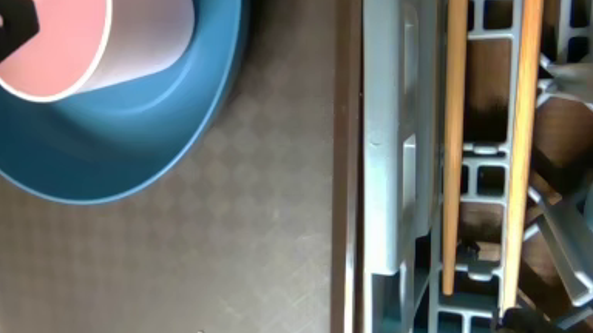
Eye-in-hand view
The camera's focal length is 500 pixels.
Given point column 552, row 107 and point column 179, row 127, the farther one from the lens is point column 179, row 127.
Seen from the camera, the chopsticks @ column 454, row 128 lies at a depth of twenty-one centimetres.
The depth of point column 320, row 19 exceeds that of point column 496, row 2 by three centimetres.
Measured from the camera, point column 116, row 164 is twenty-seven centimetres away.
